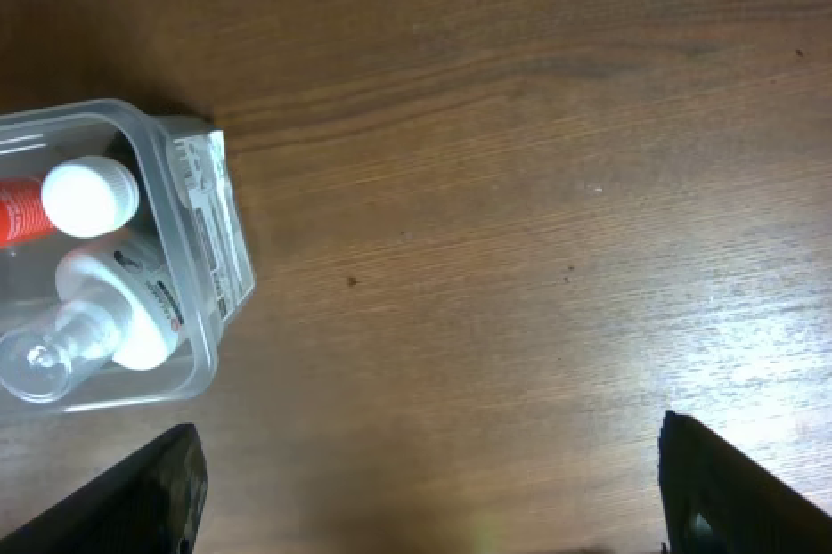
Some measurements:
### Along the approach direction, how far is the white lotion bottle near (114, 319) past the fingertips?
0.132 m

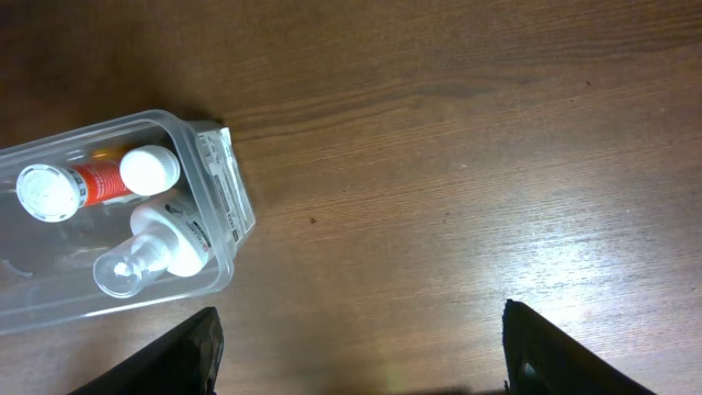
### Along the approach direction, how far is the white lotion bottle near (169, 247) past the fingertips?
0.131 m

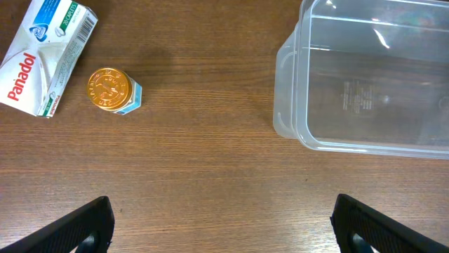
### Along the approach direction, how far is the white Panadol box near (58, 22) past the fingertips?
0.179 m

